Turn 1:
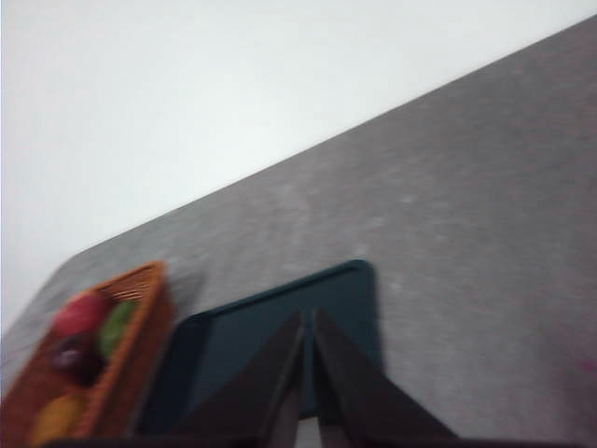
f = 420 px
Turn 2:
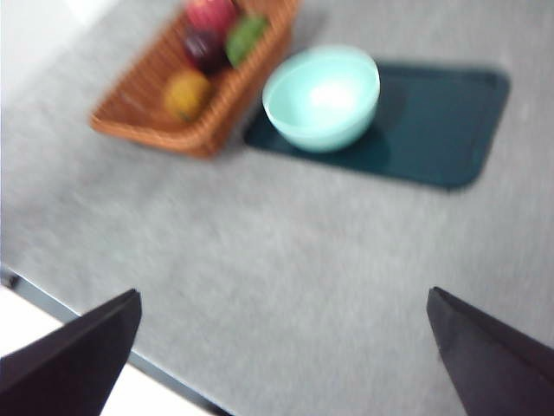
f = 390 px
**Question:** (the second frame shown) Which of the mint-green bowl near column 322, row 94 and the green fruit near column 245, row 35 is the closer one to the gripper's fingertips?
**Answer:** mint-green bowl

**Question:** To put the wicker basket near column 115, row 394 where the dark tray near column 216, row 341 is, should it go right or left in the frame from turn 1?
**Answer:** right

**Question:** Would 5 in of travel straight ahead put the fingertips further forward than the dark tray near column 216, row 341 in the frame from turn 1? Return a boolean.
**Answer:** False

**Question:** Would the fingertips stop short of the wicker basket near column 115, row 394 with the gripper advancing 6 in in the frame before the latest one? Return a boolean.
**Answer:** True

